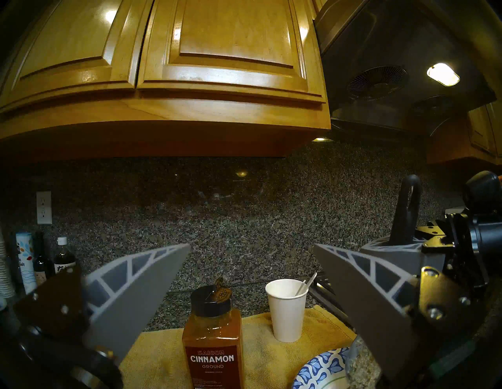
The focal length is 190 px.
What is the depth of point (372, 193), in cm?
81.4
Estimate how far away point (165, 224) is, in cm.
60.6
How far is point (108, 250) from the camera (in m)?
0.558
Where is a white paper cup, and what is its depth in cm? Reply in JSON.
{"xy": [286, 310], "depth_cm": 34.2}
